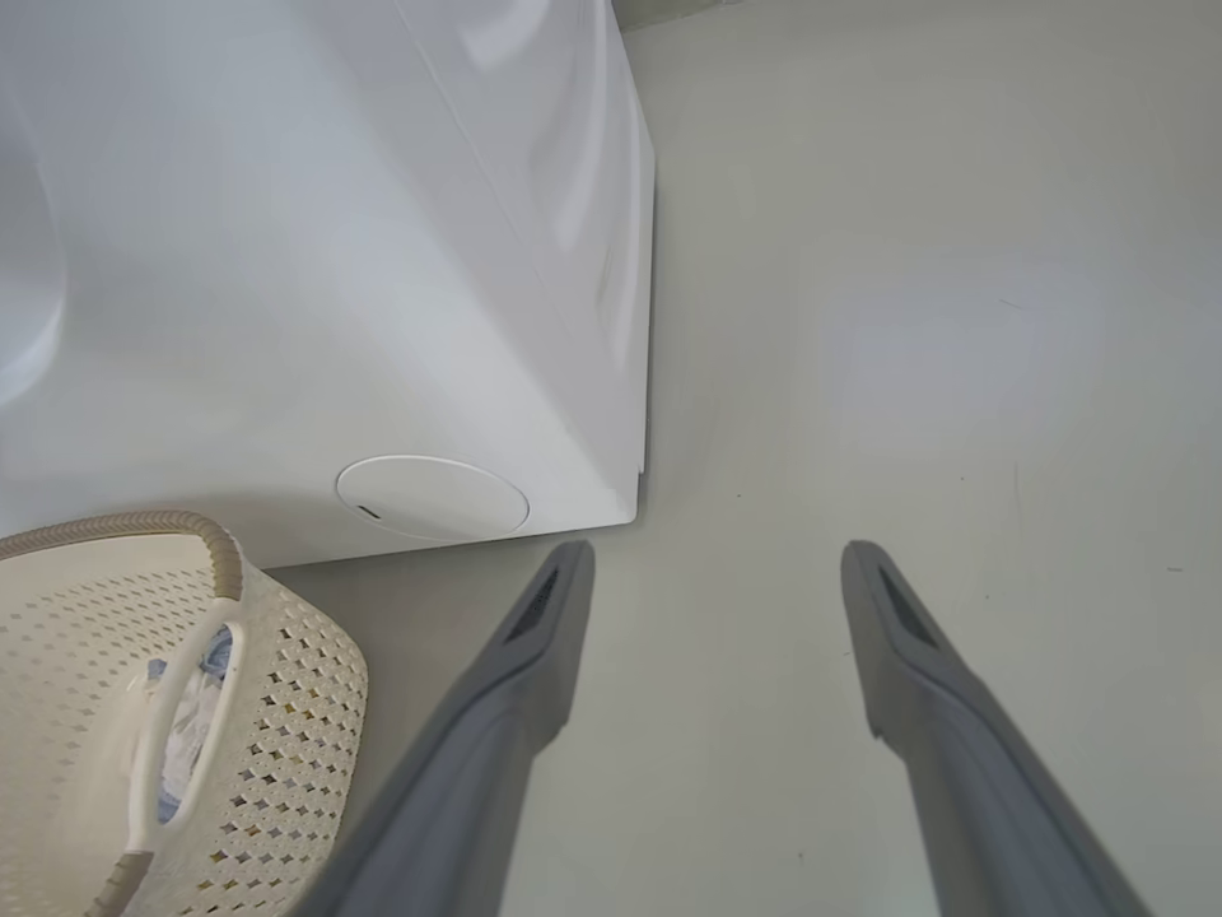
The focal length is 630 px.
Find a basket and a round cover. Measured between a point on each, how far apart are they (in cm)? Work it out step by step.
Basket: pixel (290, 688), depth ≈ 32.4 cm
Round cover: pixel (430, 497), depth ≈ 36.2 cm
Difference across the image ≈ 11.5 cm
Depth difference = 36.2 − 32.4 = 3.8 cm
Total distance = √(difference across the image² + depth difference²) = √(11.5² + 3.8²) = 12.1 cm
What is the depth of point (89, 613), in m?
0.411
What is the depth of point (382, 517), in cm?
38.4
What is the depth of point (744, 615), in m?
0.366
